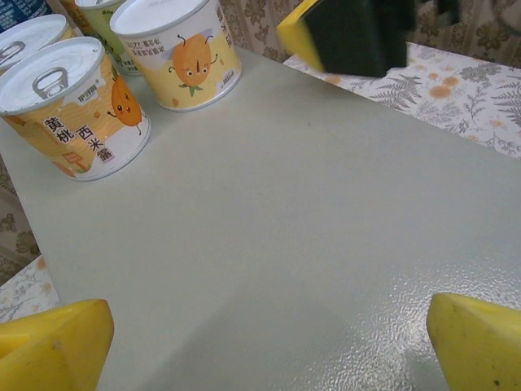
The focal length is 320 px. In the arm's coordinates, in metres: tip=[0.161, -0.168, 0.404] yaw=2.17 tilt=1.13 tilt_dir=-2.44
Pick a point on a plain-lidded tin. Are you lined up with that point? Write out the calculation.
Plain-lidded tin: pixel (66, 99)
Where the gripper would land if it went straight down: (293, 345)
Error right in the image ≈ -0.110 m
Error up in the image ≈ 0.120 m
Image right, in the arm's axes = (cos(yaw), sin(yaw)) = (cos(2.17), sin(2.17)) = (-0.564, 0.826)
Image up, in the arm's axes = (-sin(yaw), cos(yaw)) = (-0.826, -0.564)
Move = error right × image right + error up × image up = -0.110 × (-0.564, 0.826) + 0.120 × (-0.826, -0.564) = (-0.037, -0.159) m
New position = tip + move = (0.161, -0.168) + (-0.037, -0.159) = (0.124, -0.327) m
Length of the move = √((-0.037)² + (-0.159)²) = 0.163 m
Lined up (within 0.02 m)? 0.163 ≥ 0.02, so no
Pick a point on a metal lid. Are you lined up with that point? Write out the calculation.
Metal lid: pixel (53, 71)
Where the gripper would land if it went straight down: (293, 345)
Error right in the image ≈ -0.128 m
Error up in the image ≈ 0.149 m
Image right, in the arm's axes = (cos(yaw), sin(yaw)) = (cos(2.17), sin(2.17)) = (-0.564, 0.826)
Image up, in the arm's axes = (-sin(yaw), cos(yaw)) = (-0.826, -0.564)
Move = error right × image right + error up × image up = -0.128 × (-0.564, 0.826) + 0.149 × (-0.826, -0.564) = (-0.051, -0.190) m
New position = tip + move = (0.161, -0.168) + (-0.051, -0.190) = (0.110, -0.358) m
Length of the move = √((-0.051)² + (-0.190)²) = 0.197 m
Lined up (within 0.02 m)? 0.197 ≥ 0.02, so no
